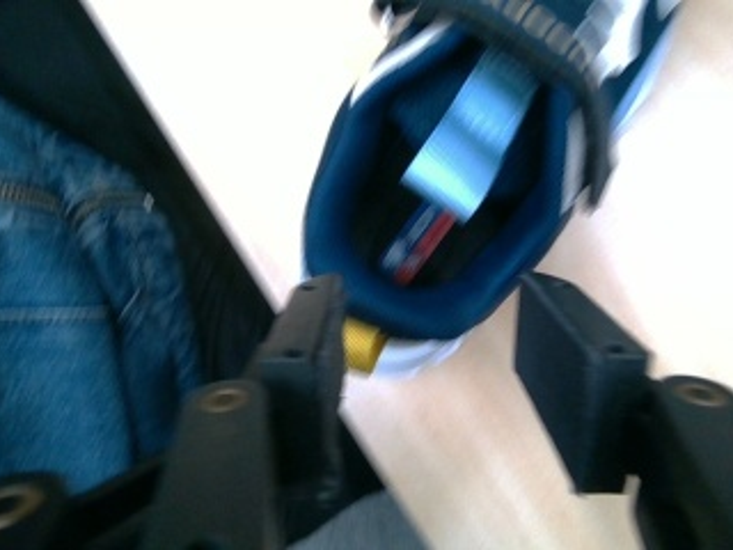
The surface at (x=289, y=221) and the surface at (x=521, y=223) are 11.1 centimeters apart.
The surface at (x=51, y=35) and the surface at (x=207, y=315) are 18.2 centimeters apart.
The surface at (x=218, y=173) and the surface at (x=330, y=184) are 10.2 centimeters apart.
